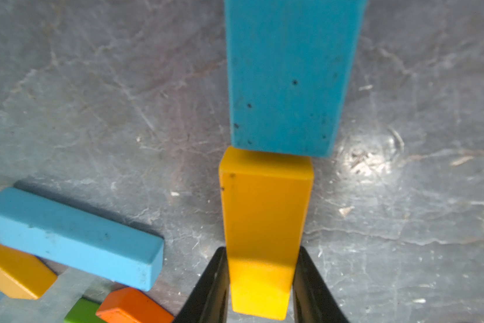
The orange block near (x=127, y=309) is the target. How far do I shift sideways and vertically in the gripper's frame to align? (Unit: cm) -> 9.0 centimeters left, then 6.5 centimeters down.
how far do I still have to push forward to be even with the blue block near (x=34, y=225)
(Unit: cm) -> 0.7 centimeters.
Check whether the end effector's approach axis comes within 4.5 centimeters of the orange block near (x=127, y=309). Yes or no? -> No.
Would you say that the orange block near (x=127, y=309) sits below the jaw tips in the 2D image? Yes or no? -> Yes.
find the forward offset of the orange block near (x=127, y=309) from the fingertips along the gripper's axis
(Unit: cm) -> 1.0 centimeters.
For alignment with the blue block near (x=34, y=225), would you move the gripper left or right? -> Left.
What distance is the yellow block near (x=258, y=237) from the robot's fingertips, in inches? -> 1.1 inches.
